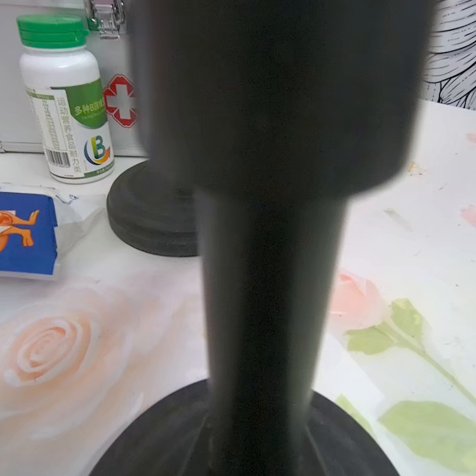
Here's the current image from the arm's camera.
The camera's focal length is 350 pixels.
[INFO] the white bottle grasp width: 5.0cm
